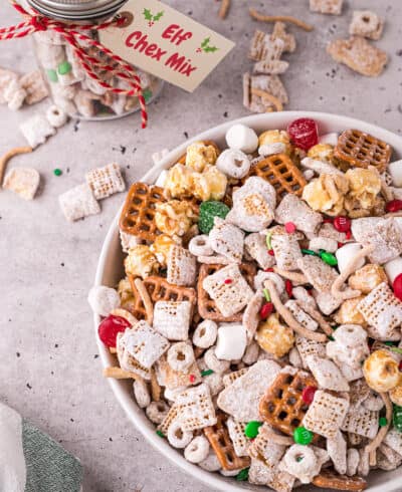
What distance separates the cereal o ring at (233, 163) from the camera (centimetres)? No need to be exact. Don't use digits.
Fifty-one centimetres.
What's the distance to the surface at (1, 189) from the camera position (centimetres)? No need to be exact. Don't use digits.
Sixty-one centimetres.
What's the depth of the pretzel waffle at (158, 294) in this frame (centimetres)? No need to be exact. Don't use digits.
Fifty centimetres.
how far between the red round candy at (112, 328) and the mini marshmallow at (231, 341)
Report lengths in centimetres. No need to be exact. Don't use digits.
Six centimetres.
How distant is the caramel popcorn piece at (327, 194) from the cereal o ring at (233, 163) (centimetres)? No need to be exact. Don't use digits.
Five centimetres.
Report the point-to-point distance between the surface at (42, 327) and the pretzel waffle at (158, 294). Report lengths in centimetres. No need to be exact. Don't use digits.
Eleven centimetres.
Report the depth value at the red round candy at (112, 328). Report lengths in centimetres. No need to be exact. Don't use digits.
Fifty centimetres.
Order the surface at (349, 48) and the caramel popcorn piece at (327, 194) by distance to the camera: which is closest?
The caramel popcorn piece at (327, 194).
